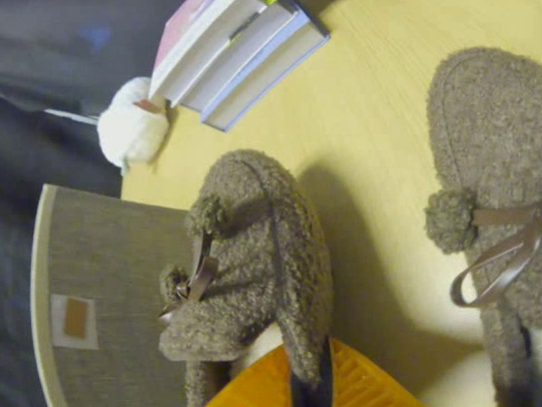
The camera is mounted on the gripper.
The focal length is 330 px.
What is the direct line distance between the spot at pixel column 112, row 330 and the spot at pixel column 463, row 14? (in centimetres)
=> The straight-line distance between the spot at pixel column 112, row 330 and the spot at pixel column 463, row 14 is 35 cm.
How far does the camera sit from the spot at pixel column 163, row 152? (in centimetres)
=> The distance from the camera to the spot at pixel column 163, row 152 is 51 cm.
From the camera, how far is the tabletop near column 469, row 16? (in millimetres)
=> The depth of the tabletop near column 469, row 16 is 169 mm.
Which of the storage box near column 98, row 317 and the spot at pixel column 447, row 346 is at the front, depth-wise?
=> Looking at the storage box near column 98, row 317 and the spot at pixel column 447, row 346, what sits nearer the lens is the spot at pixel column 447, row 346.
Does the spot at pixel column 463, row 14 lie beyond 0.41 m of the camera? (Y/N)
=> N
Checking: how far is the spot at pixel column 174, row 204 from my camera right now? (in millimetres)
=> From the viewpoint of this photo, the spot at pixel column 174, row 204 is 428 mm away.
